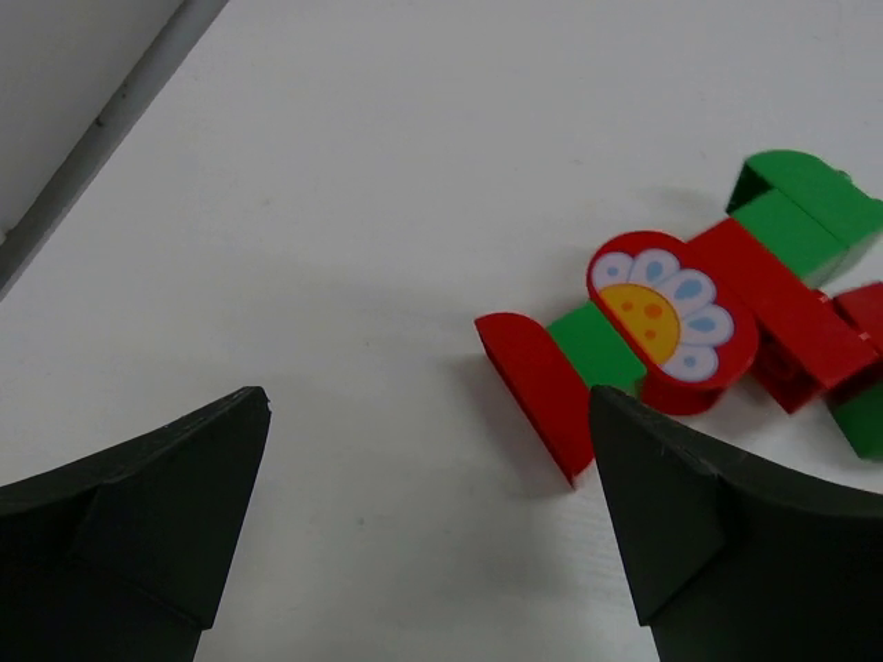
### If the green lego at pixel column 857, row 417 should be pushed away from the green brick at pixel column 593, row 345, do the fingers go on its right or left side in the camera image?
left

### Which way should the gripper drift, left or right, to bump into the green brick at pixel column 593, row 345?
right

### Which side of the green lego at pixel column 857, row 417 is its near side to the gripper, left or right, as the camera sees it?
left

